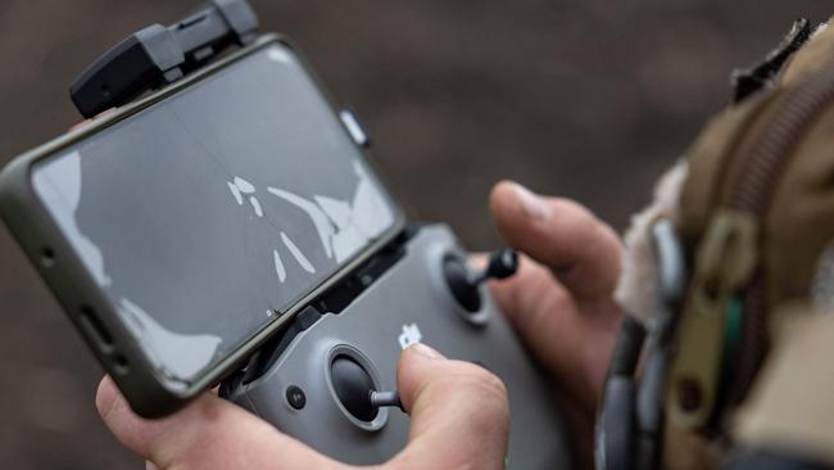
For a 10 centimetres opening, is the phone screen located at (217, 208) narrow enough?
yes

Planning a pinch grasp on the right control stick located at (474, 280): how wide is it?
Roughly 2.2 centimetres.

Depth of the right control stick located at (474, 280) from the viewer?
I'd say 63.5 centimetres.

